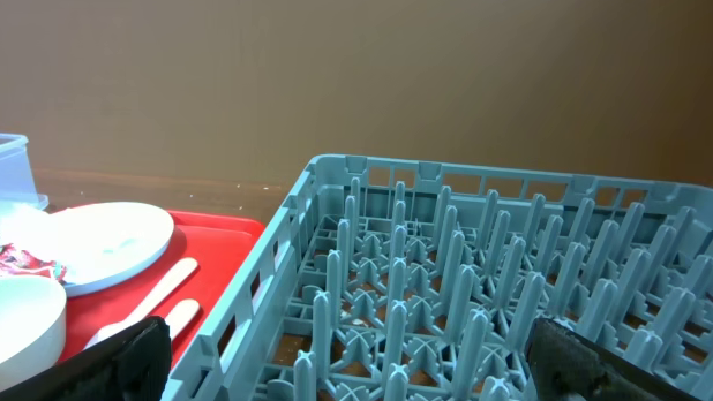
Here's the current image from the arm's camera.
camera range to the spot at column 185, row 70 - 22.5 inches
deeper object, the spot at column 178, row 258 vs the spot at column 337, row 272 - The spot at column 178, row 258
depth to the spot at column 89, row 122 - 24.3 inches
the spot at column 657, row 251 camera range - 16.8 inches
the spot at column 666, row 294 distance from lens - 15.6 inches
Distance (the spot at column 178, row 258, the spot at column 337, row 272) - 8.7 inches
